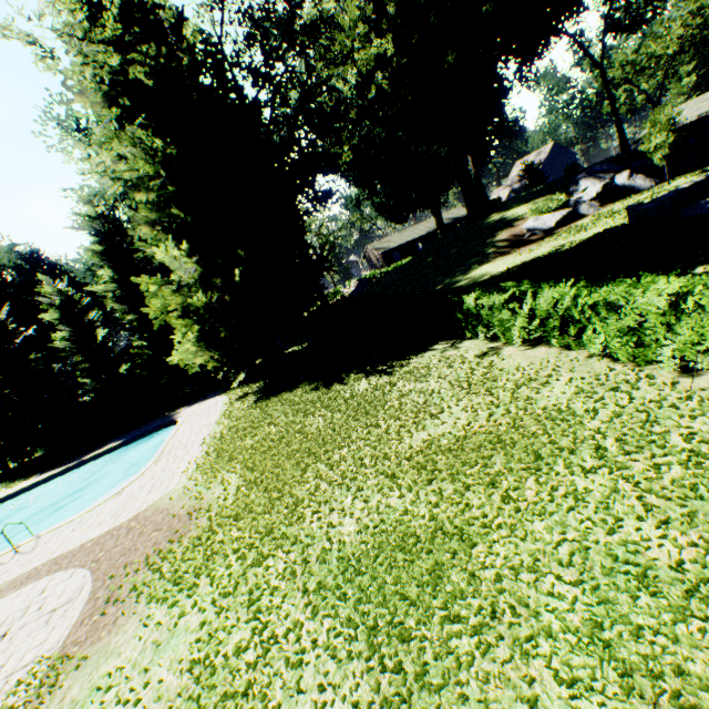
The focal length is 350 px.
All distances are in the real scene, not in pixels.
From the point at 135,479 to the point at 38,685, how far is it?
28.3ft

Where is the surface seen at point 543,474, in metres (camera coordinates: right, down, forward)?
(3.09, 1.96, 5.79)

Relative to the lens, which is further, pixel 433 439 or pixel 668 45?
pixel 668 45

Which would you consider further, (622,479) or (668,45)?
(668,45)

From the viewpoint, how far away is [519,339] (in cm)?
1062

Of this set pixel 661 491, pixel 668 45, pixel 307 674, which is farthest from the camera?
pixel 668 45

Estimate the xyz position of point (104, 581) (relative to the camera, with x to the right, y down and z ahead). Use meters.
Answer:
(-5.65, 5.13, 8.02)

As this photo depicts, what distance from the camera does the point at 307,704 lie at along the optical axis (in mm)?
4012

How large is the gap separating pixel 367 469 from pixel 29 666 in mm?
7052

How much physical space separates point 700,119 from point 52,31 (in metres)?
63.9

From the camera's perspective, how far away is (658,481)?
4855mm

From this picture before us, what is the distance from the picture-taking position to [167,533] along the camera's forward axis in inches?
351

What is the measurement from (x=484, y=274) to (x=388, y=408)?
1515 centimetres

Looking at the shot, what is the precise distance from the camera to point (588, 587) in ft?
12.9

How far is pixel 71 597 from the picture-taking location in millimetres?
7926

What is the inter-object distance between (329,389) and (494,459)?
9.02 metres

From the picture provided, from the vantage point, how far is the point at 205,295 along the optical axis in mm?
19062

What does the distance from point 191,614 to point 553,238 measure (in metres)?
25.5

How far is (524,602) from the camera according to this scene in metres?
4.04

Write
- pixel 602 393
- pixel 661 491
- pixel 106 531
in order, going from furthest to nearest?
pixel 106 531 > pixel 602 393 > pixel 661 491

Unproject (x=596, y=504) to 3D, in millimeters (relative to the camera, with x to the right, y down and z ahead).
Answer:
(3329, 2064, 4875)

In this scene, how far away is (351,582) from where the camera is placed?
5.32 meters

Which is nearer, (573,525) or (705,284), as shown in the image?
(573,525)
